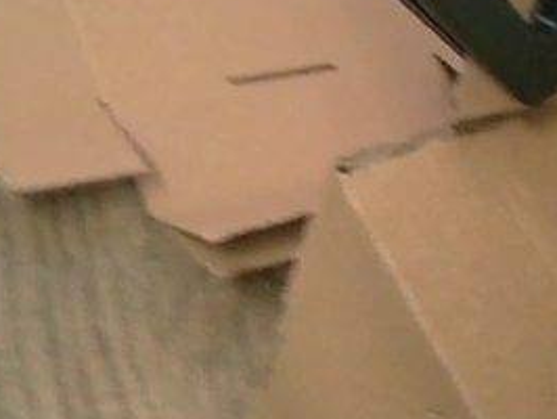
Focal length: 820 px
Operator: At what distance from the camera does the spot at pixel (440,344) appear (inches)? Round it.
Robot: About 5 inches
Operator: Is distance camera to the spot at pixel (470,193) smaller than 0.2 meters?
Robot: Yes
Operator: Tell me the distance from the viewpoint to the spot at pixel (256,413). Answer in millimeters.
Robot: About 270 millimeters
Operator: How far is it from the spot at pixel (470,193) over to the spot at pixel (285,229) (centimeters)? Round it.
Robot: About 16 centimeters
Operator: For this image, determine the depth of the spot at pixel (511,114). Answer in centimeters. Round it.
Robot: About 16 centimeters
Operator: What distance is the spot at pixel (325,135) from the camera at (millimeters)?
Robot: About 393 millimeters
